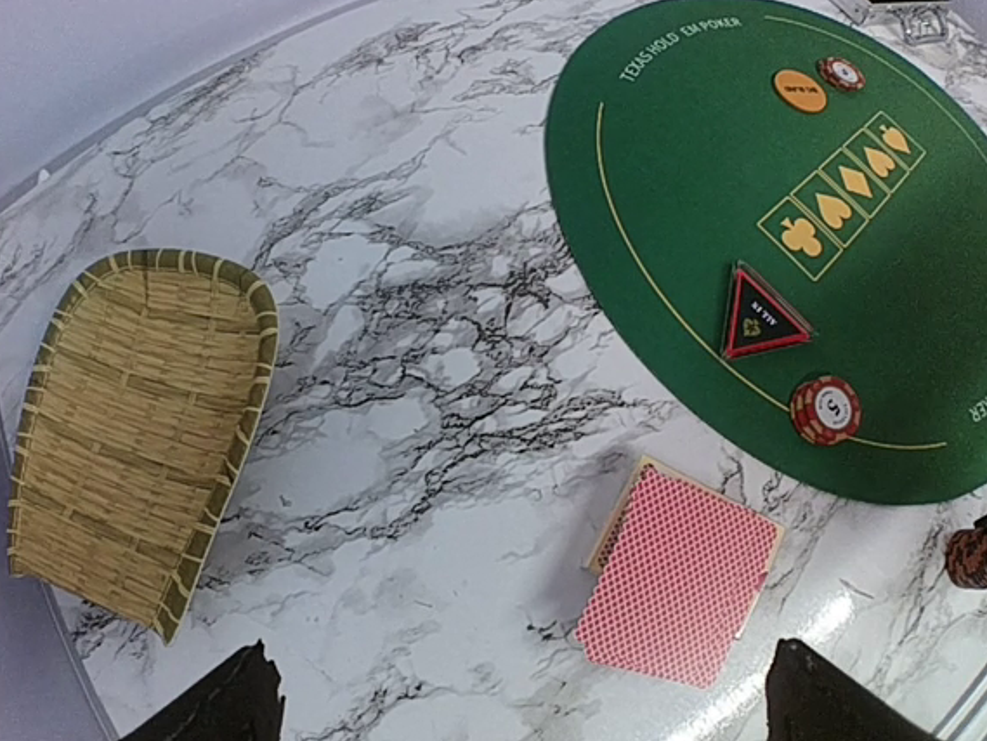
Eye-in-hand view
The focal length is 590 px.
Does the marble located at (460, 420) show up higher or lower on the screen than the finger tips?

Higher.

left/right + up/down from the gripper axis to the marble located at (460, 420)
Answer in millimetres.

Left: 31 millimetres; down: 63 millimetres.

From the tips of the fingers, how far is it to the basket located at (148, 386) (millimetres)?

~310 millimetres.

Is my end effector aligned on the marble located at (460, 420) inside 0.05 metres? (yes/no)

No.

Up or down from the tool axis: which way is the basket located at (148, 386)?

Down.

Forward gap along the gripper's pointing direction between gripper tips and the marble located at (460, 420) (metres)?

~0.215 metres.

